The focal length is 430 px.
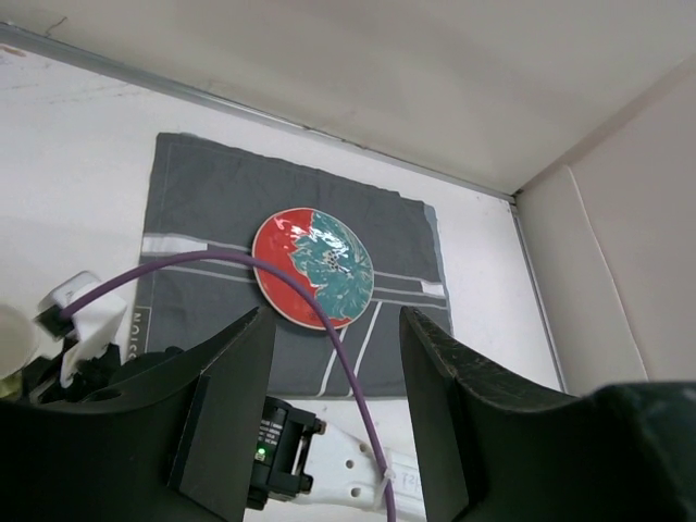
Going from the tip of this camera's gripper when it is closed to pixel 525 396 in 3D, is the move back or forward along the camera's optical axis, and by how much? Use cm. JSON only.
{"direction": "back", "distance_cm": 8.0}

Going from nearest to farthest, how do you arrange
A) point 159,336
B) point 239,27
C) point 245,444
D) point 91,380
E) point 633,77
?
1. point 245,444
2. point 91,380
3. point 159,336
4. point 239,27
5. point 633,77

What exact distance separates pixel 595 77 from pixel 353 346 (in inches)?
27.36

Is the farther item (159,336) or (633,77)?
(633,77)

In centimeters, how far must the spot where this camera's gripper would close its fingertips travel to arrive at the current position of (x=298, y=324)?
51.1

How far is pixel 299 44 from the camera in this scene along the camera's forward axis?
696 mm

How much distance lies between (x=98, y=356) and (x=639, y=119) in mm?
1057

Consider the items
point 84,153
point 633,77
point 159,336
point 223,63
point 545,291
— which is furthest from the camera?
point 545,291

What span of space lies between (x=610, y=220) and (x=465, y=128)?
1.226 feet

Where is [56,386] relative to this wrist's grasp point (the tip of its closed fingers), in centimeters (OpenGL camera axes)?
(-21.9, -7.5, -17.1)

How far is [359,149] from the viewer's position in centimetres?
90.0

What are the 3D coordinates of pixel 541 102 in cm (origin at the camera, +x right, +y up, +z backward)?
(38.9, 33.7, -86.4)

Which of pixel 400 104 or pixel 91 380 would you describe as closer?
pixel 91 380

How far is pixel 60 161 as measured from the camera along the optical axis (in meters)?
0.58

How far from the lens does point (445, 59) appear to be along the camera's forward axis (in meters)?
0.75

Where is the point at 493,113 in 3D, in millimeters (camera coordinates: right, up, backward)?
(295, 319, -879)

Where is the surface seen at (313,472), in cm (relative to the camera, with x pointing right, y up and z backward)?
(-3.0, -16.5, -34.1)

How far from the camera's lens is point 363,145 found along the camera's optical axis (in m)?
0.93

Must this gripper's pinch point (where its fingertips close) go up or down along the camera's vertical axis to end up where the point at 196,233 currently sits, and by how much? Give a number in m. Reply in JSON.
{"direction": "up", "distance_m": 0.066}

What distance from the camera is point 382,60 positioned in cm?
73.8

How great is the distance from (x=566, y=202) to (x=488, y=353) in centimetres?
45.0

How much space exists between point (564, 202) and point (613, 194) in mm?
116

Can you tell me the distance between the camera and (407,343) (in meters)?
0.13

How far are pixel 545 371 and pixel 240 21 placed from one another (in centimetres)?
87.4

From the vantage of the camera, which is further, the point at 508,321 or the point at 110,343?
the point at 508,321

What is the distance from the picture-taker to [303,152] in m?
0.81

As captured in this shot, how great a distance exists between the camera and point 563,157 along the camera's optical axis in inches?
40.28
